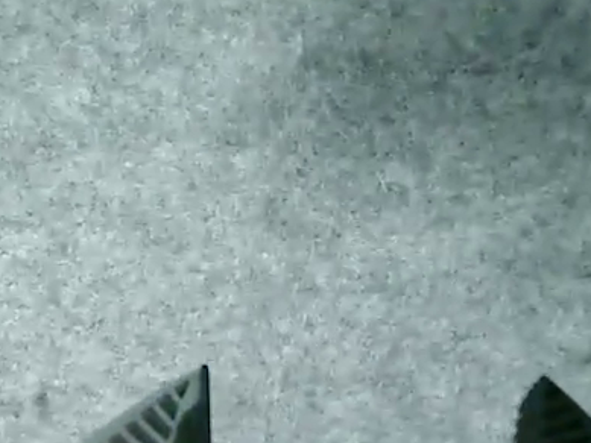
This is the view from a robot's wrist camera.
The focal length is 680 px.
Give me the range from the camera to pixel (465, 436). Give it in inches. 8.1 in
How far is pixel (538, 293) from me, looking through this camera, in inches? 7.6 in
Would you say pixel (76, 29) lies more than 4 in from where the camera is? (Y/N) Y
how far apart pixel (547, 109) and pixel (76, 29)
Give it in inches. 4.7 in
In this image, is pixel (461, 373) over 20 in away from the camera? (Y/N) N
